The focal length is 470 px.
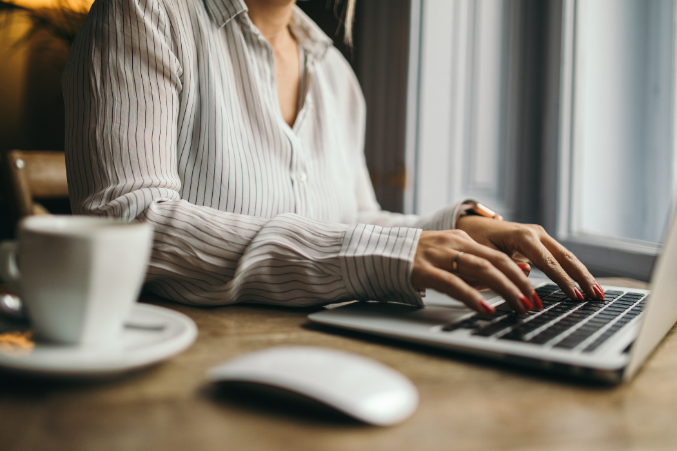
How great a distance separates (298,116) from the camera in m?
0.88

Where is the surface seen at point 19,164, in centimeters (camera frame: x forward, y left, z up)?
(106, 73, 14)

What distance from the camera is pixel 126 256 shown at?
0.27 m

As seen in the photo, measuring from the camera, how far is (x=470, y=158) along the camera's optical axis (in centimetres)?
164

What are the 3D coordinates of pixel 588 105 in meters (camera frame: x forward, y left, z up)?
(1.41, -0.76, 0.36)

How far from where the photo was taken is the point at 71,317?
0.28 metres

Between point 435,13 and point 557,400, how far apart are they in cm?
154

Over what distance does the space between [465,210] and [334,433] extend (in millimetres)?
579

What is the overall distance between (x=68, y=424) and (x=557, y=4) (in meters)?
1.68

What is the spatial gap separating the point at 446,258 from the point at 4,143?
1.76m

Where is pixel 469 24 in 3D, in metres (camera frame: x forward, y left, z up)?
(1.60, -0.45, 0.69)

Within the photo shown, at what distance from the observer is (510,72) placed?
1591mm

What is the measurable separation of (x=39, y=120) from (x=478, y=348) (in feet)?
6.01

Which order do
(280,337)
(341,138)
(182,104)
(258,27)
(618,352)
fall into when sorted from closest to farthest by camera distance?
1. (618,352)
2. (280,337)
3. (182,104)
4. (258,27)
5. (341,138)

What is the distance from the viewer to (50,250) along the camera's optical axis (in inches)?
10.3

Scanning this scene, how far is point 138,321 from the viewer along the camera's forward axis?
1.10 ft

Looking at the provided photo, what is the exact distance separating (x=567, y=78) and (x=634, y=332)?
128 cm

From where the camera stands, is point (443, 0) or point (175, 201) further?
point (443, 0)

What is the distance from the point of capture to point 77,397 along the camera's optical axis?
261 millimetres

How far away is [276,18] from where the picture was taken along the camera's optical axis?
910 mm

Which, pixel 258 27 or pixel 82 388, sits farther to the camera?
pixel 258 27

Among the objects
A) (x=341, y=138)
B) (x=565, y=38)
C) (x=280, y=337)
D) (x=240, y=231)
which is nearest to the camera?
(x=280, y=337)

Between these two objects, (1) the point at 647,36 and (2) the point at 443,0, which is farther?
(2) the point at 443,0
